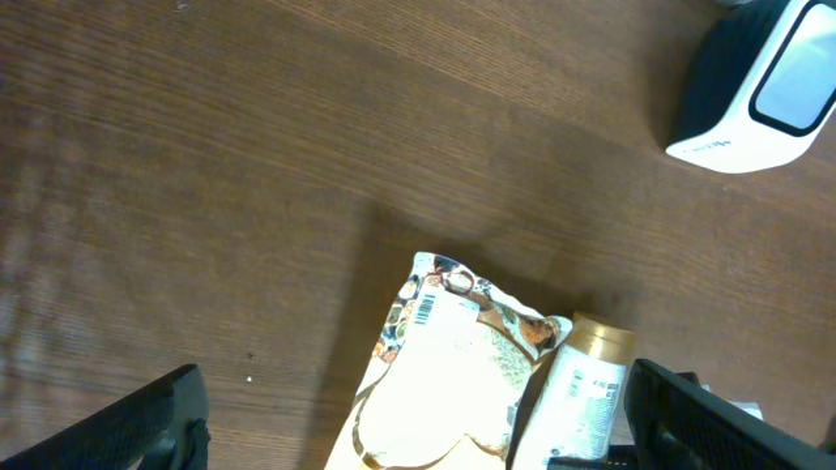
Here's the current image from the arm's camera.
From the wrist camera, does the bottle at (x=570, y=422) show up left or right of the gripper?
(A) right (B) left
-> A
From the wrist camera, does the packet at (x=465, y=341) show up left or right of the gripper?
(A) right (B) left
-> A
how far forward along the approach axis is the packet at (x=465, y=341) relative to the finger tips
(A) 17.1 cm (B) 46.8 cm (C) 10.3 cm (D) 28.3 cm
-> A
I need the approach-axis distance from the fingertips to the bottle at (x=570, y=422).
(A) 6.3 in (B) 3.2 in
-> A
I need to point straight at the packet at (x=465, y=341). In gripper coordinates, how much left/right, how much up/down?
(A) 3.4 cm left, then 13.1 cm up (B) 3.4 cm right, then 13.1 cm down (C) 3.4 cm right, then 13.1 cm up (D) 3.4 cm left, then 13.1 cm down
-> B
